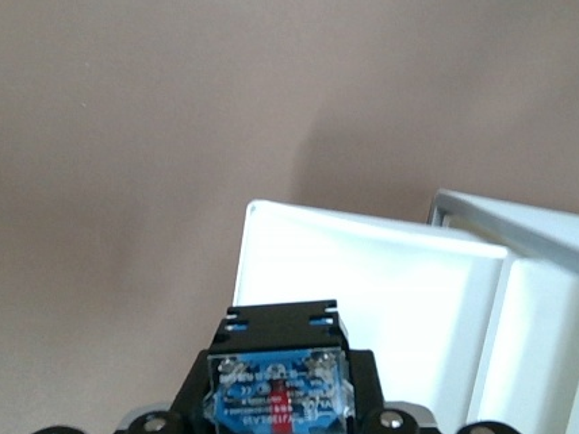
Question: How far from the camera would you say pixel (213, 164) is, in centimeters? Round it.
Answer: 40

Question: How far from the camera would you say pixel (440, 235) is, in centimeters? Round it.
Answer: 30

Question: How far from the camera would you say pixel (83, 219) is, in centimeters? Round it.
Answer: 40

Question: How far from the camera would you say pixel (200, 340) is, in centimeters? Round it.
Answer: 42

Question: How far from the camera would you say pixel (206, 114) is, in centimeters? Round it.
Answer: 39

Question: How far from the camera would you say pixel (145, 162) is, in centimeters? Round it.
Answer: 40

